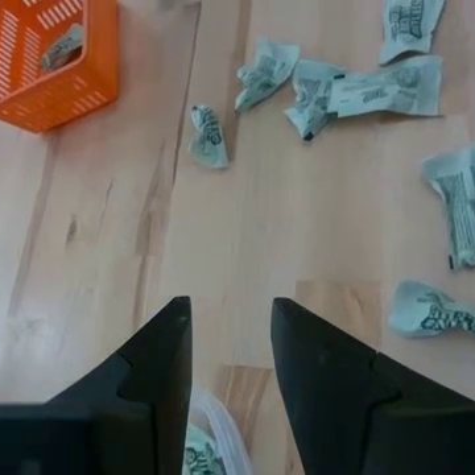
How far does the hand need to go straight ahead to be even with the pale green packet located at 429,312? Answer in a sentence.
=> Moving straight along its axis, the tool tip reaches the level of the pale green packet located at 429,312 after 72 mm.
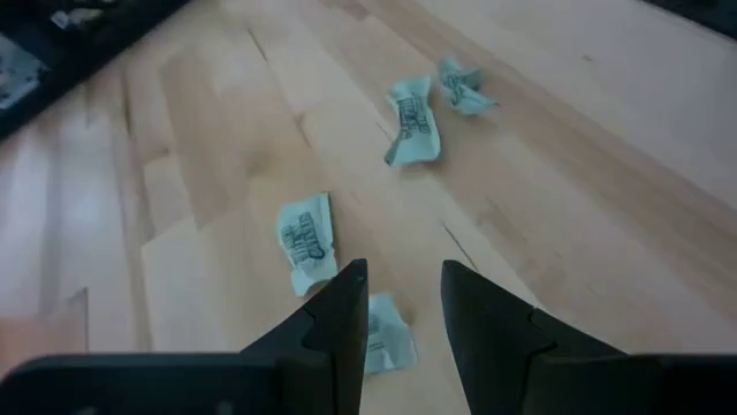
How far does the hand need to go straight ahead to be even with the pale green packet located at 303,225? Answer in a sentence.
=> Moving straight along its axis, the tool tip reaches the level of the pale green packet located at 303,225 after 84 mm.
